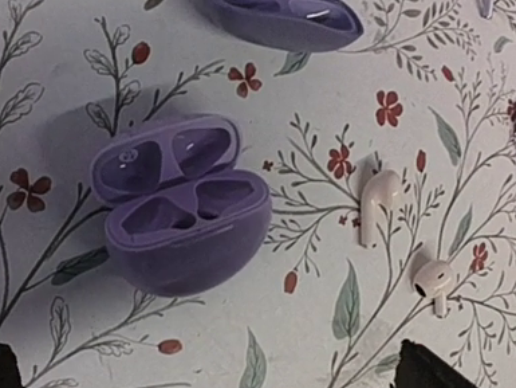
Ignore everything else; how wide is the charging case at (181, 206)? 0.048m
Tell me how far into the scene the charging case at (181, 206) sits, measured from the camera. 0.126m
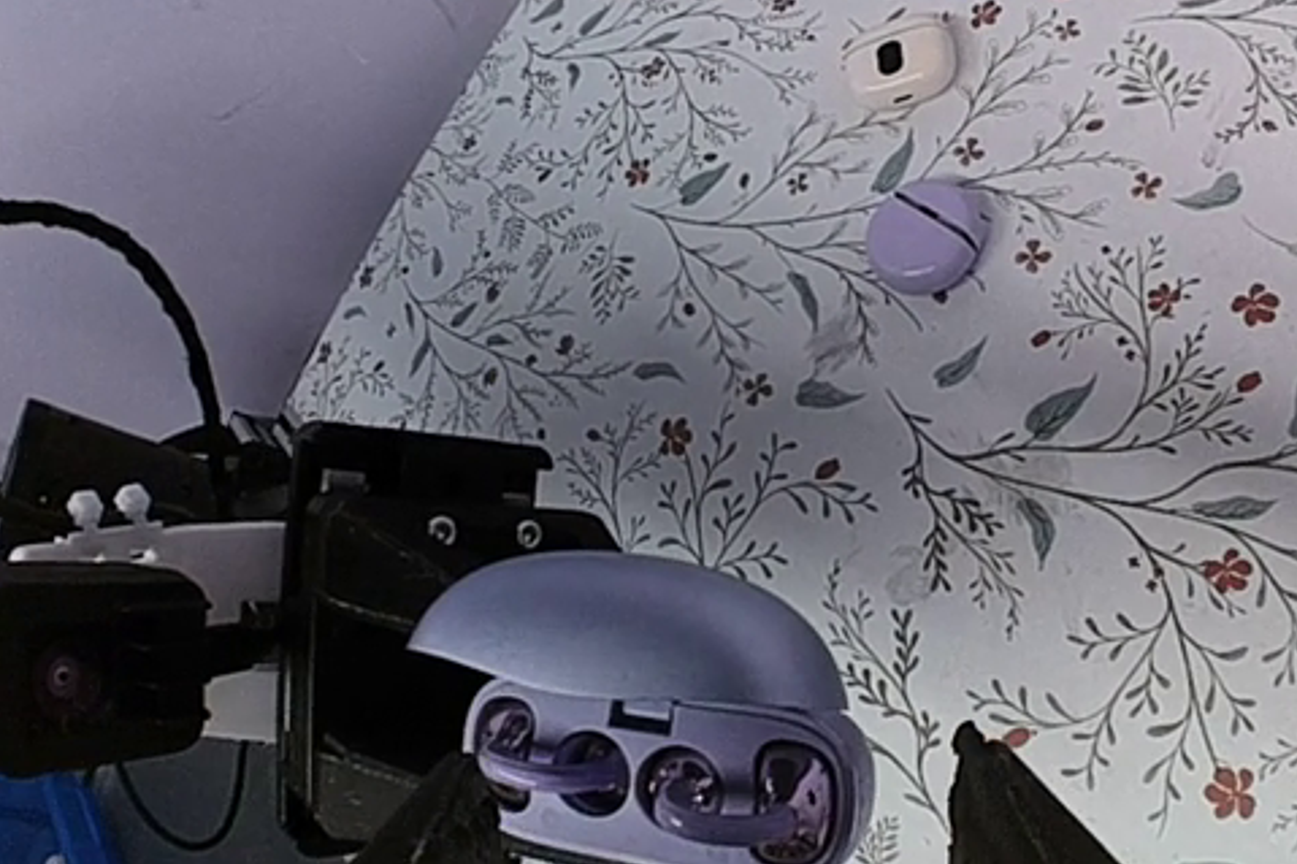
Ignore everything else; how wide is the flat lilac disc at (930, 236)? 0.054m
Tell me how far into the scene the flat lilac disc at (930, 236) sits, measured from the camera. 0.362m
